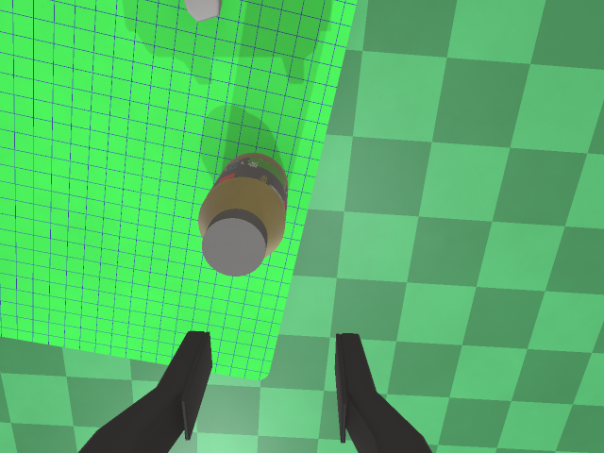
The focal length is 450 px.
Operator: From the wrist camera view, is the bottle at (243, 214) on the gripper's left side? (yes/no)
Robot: Yes.
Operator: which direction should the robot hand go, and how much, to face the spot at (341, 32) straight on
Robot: 29mm to the right / 96mm up.
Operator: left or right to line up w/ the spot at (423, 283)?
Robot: Right.
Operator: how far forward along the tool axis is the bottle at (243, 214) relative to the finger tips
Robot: Around 85mm.
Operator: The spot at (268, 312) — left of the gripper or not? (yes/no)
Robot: Yes.
